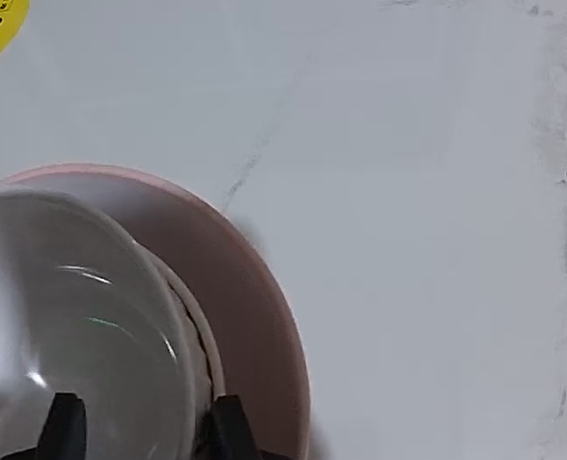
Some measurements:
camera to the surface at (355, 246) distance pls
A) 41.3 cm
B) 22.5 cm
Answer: B
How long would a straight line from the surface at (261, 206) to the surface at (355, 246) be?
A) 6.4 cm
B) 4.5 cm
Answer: B
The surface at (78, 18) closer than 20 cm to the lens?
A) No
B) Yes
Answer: A
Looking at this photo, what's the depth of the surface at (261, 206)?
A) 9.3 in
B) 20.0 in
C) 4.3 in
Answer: A
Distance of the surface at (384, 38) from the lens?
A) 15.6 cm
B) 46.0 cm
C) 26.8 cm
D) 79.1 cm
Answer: C
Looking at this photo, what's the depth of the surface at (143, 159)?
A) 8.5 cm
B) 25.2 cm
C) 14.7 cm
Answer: B
